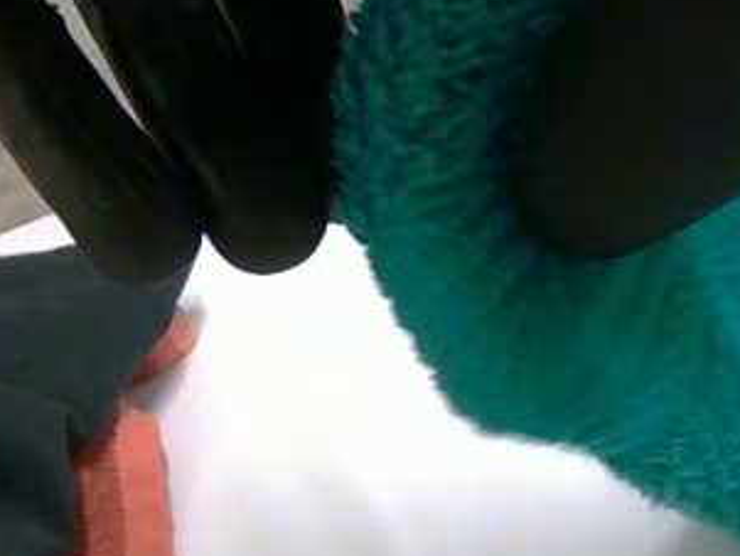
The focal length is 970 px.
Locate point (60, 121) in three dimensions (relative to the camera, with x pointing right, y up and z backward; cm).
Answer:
(-3.7, 1.9, -11.7)

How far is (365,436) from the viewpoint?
1.154ft

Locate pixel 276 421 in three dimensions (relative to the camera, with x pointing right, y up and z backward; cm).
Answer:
(-3.6, -5.5, -37.0)

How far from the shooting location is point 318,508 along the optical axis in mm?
327

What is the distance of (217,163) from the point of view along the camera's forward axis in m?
0.119

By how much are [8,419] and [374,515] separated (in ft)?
0.406

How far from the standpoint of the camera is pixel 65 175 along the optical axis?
117 millimetres

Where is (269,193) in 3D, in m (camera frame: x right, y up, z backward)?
(-0.012, 0.010, -0.120)

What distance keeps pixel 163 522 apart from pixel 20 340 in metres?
0.081

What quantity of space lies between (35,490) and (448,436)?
0.458 ft

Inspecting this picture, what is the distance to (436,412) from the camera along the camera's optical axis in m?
0.354

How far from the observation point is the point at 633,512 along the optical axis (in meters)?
0.297

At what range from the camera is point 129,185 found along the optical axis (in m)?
0.117

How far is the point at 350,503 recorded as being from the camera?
32.5 cm

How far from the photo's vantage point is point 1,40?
117 mm
